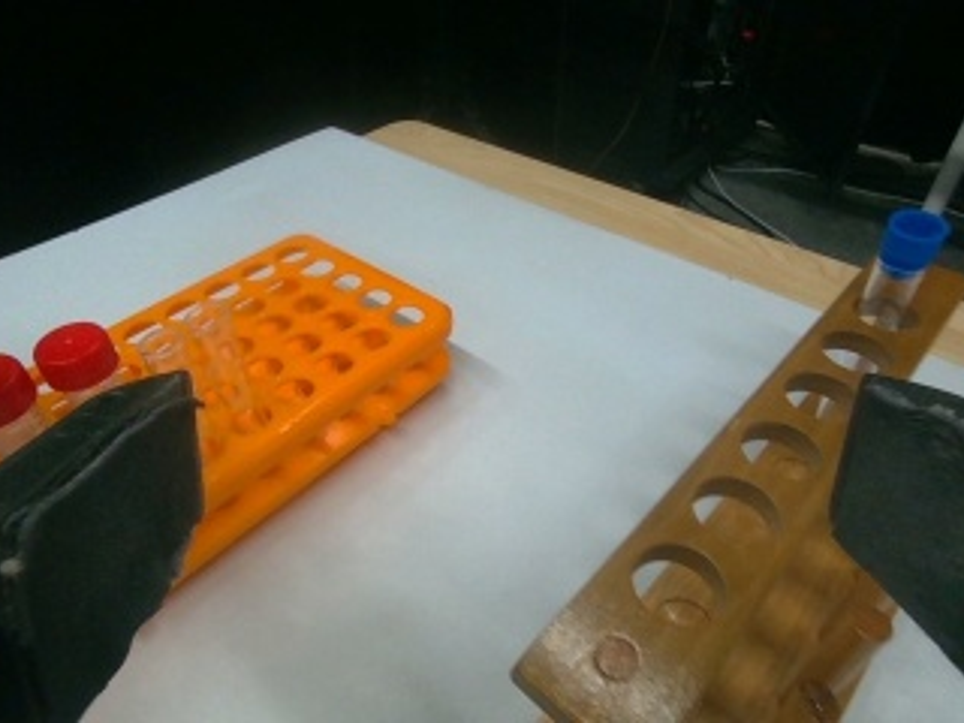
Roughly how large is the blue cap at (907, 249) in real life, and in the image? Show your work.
Actual size ≈ 2.3 cm
Edges: (895, 275), (926, 213)
Size in the image = √((926 - 895)² + (275 - 213)²) = 69 px
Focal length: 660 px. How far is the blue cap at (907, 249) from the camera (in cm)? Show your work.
Distance = focal length · actual size / size in the image = 660 · 2.3 / 69 = 22.0 cm
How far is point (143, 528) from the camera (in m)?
0.072
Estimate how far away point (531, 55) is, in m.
1.496
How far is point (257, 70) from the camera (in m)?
1.249
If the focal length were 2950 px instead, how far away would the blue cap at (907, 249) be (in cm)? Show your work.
Distance = focal length · actual size / size in the image = 2950 · 2.3 / 69 = 98.3 cm
